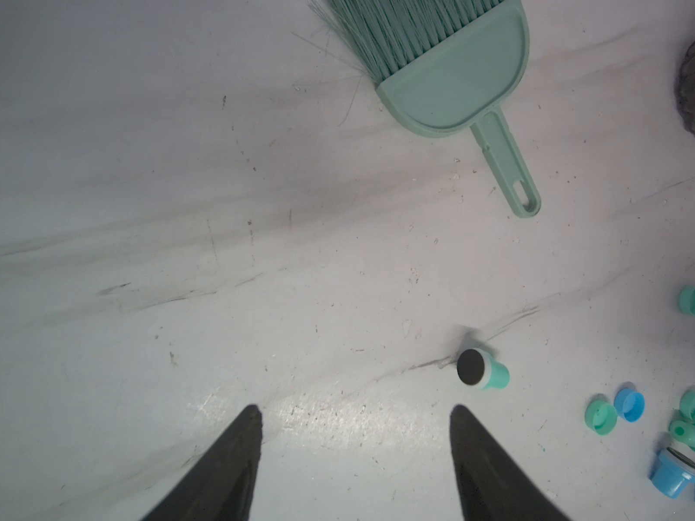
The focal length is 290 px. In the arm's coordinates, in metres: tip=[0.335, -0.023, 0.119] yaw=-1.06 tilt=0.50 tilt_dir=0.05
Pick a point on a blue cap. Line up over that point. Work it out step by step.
Blue cap: pixel (677, 471)
Where the gripper would land: (324, 333)
Offset right in the picture ≈ 0.328 m
Offset up in the picture ≈ -0.143 m
Picture right, in the arm's axes = (cos(yaw), sin(yaw)) = (cos(-1.06), sin(-1.06)) = (0.489, -0.872)
Picture up, in the arm's axes = (-sin(yaw), cos(yaw)) = (0.872, 0.489)
Move = offset right × picture right + offset up × picture up = 0.328 × (0.489, -0.872) + (-0.143) × (0.872, 0.489) = (0.036, -0.356) m
Goal = tip + move = (0.335, -0.023) + (0.036, -0.356) = (0.371, -0.379) m
Length of the move = √(0.036² + (-0.356)²) = 0.358 m
Lined up before the move (within 0.02 m)? 0.358 ≥ 0.02, so no
